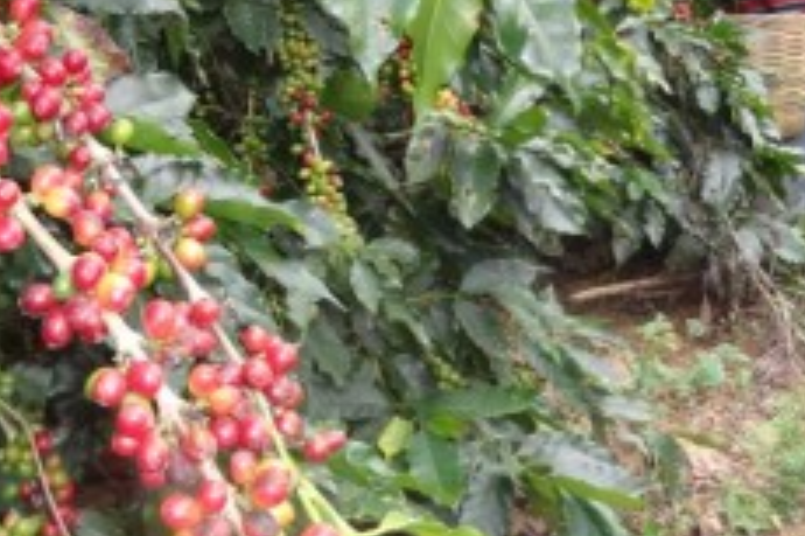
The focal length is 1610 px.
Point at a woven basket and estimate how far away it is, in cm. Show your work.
Location: (785, 64)
Endpoints: (775, 15), (799, 134)
Apparent span = √((799 − 775)² + (134 − 15)²) = 121 px
Real span ≈ 31.6 cm
Distance from the camera = focal length × real span / apparent span = 1610 × 31.6 / 121 = 420.5 cm
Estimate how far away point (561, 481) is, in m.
2.622
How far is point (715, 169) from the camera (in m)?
3.803
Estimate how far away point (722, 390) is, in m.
3.856
